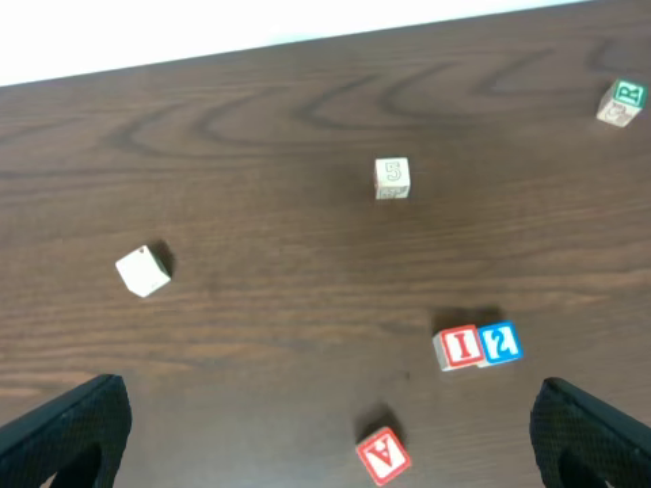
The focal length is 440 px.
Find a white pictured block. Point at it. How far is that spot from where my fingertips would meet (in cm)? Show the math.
Where the fingertips would meet: at (322, 400), depth ≈ 9.5 cm
White pictured block: at (143, 273), depth ≈ 38.4 cm
Forward = object depth − fingertip depth = 38.4 − 9.5 = 28.9 cm
Right of the fingertips ≈ -15.9 cm
Down from the fingertips ≈ -0.8 cm
Distance = √(forward² + right² + down²) = √(28.9² + (-15.9)² + (-0.8)²) = 33.0 cm
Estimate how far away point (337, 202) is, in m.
0.435
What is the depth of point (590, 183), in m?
0.434
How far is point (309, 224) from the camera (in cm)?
42.7
